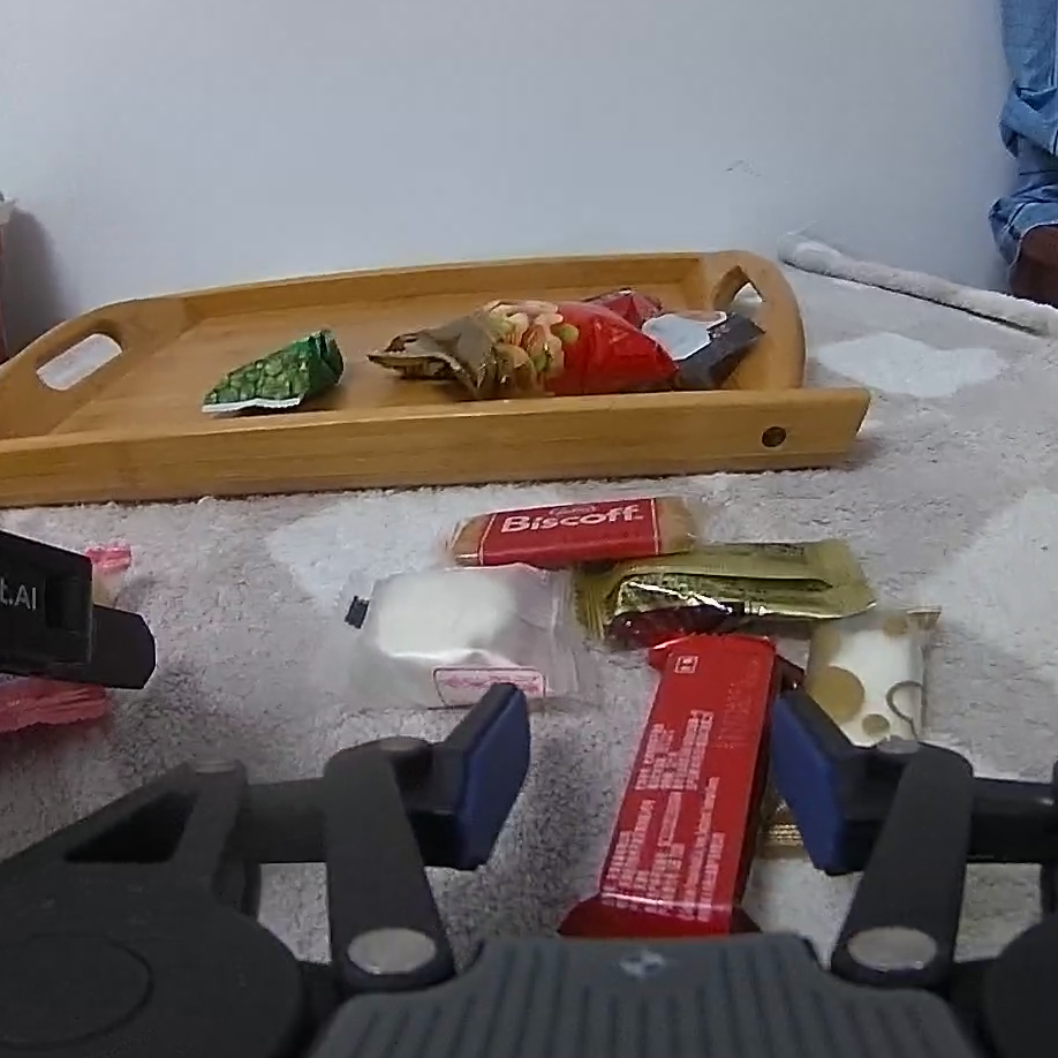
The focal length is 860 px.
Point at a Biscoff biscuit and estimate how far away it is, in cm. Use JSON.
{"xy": [576, 529], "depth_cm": 22.8}
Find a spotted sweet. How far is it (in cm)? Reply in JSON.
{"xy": [870, 667], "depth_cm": 18.5}
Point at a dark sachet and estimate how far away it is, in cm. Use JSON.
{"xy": [703, 339], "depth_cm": 32.6}
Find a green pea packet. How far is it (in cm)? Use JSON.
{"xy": [277, 373], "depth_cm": 31.4}
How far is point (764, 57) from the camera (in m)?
0.674
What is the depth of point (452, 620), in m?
0.196
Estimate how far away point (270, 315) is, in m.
0.471
